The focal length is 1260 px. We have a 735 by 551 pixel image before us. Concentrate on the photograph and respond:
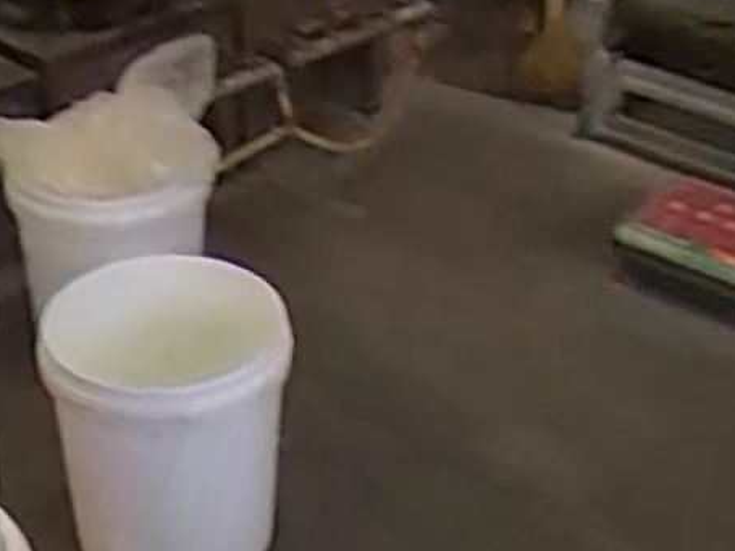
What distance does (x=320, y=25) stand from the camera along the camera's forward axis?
8.214ft

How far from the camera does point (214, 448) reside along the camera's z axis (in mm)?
1513

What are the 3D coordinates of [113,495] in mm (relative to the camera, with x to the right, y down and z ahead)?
(-313, 271, 1537)

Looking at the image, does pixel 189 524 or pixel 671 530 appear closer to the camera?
pixel 189 524

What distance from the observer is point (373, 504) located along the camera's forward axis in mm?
1915

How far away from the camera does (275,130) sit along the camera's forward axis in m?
2.267

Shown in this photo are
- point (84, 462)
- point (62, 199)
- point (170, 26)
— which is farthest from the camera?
point (170, 26)

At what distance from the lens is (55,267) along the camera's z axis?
1.809 metres

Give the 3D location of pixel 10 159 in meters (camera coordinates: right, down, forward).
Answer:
(-0.515, -0.168, 1.798)

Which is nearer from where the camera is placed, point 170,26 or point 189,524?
point 189,524

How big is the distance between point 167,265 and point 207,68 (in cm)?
40.1

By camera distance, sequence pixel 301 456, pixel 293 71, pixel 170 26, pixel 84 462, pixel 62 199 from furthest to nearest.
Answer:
pixel 293 71
pixel 170 26
pixel 301 456
pixel 62 199
pixel 84 462

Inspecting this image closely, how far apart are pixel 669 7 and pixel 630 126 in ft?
0.983

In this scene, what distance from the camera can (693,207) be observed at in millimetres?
2444

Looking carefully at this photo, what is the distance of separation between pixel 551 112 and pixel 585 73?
0.188 meters

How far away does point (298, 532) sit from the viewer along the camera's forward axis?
1855 mm

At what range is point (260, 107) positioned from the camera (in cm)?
225.7

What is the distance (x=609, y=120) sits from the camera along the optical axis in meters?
2.765

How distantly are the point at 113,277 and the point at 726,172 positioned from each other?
152.2 centimetres

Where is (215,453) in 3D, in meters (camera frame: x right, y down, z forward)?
(-0.184, 0.216, 1.517)

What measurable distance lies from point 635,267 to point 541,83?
27.97 inches

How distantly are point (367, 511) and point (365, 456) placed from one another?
0.115m

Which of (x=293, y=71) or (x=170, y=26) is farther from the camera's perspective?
(x=293, y=71)
